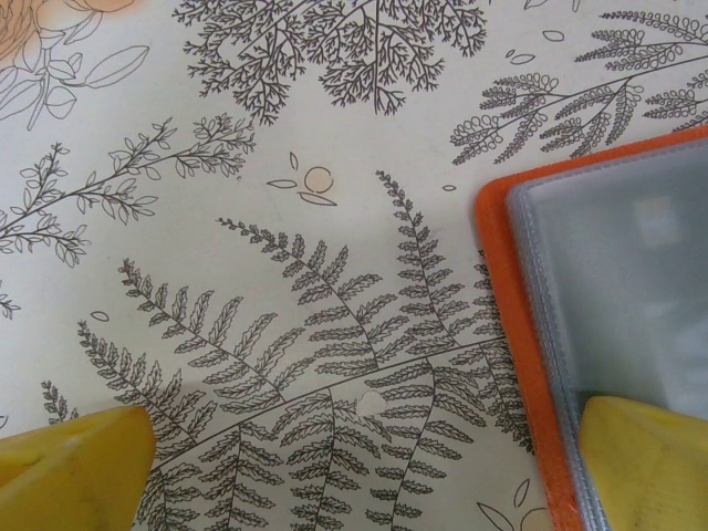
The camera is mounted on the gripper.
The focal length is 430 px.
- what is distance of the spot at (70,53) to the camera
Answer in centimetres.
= 12.3
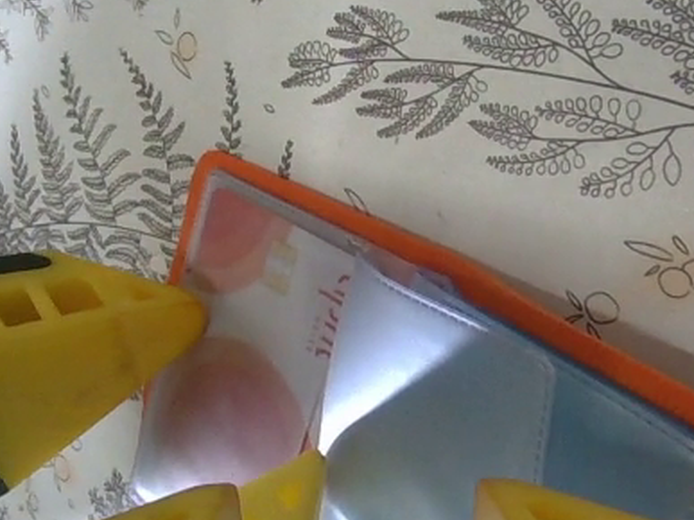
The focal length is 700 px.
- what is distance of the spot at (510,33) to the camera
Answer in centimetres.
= 12.6
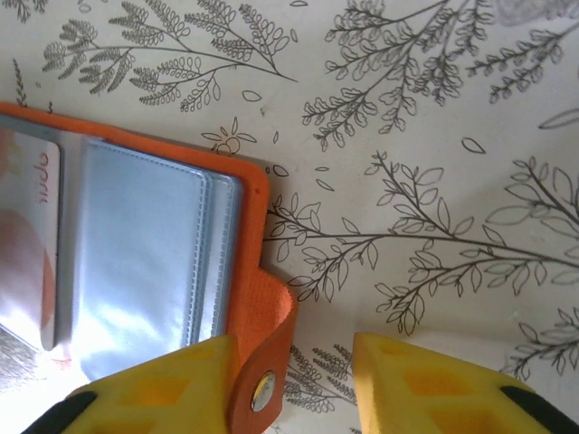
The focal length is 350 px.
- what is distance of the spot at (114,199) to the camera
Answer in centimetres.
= 11.6
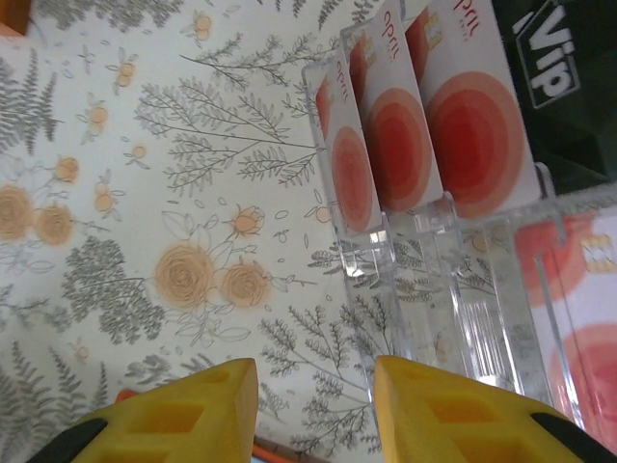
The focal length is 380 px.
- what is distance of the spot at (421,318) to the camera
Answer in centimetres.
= 20.9
